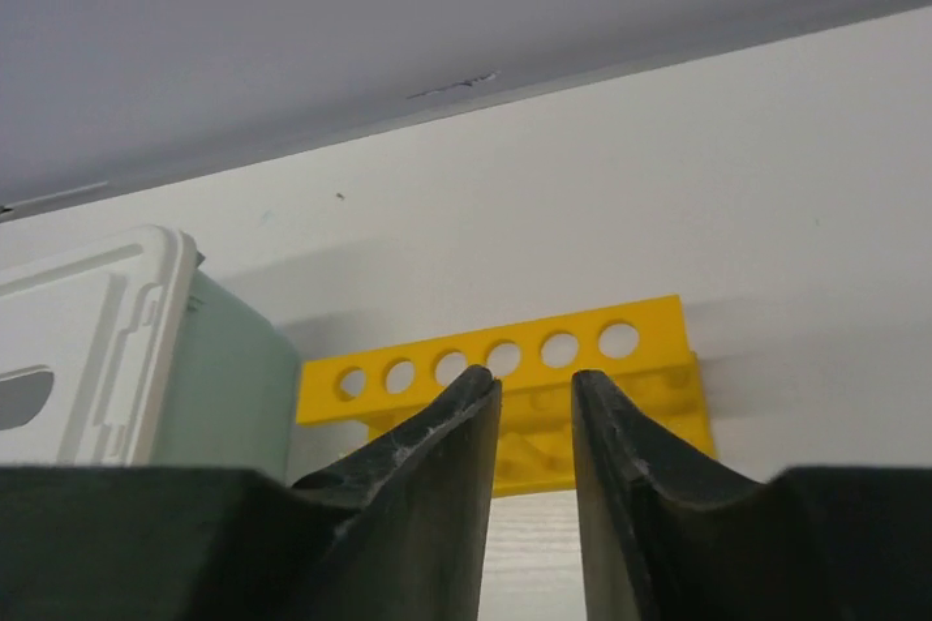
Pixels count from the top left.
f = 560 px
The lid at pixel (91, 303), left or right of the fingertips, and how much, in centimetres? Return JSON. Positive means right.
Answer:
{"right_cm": -26.3}
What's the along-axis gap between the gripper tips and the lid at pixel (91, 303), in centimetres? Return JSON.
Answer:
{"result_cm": 13.1}
